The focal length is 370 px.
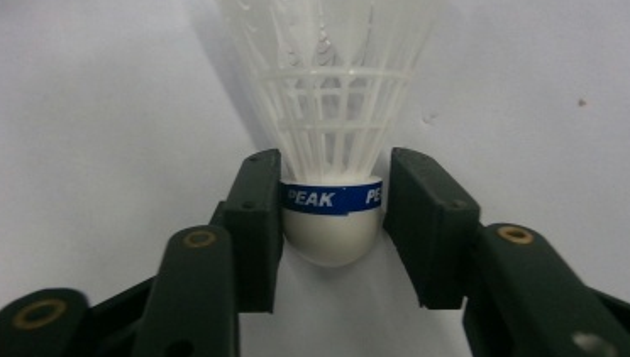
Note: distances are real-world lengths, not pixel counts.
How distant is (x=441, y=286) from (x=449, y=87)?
0.215 feet

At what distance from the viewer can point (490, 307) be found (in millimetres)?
66

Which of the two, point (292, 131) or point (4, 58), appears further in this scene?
point (4, 58)

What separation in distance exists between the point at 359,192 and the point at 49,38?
111 millimetres

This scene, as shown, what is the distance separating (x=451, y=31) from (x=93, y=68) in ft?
0.372

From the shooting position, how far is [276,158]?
0.312ft

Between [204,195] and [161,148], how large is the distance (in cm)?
2.0

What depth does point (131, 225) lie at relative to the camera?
10.9 cm

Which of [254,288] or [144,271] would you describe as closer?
[254,288]

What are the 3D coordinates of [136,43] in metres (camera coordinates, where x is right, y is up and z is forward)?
(-0.057, 0.043, 0.116)

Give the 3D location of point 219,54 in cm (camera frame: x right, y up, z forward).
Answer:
(-3.0, 3.9, 11.6)

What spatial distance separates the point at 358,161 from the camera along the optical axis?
3.52 inches

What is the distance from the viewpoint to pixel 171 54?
0.116m

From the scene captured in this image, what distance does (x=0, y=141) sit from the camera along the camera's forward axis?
0.112 metres

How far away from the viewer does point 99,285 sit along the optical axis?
10.6 centimetres

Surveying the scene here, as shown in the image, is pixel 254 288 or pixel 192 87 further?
pixel 192 87

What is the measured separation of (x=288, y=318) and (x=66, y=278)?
0.219ft

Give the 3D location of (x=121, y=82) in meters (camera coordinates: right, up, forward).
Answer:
(-0.061, 0.030, 0.115)

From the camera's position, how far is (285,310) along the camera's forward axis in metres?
0.106

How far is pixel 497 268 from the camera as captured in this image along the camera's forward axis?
0.062m

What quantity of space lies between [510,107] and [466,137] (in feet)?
0.056
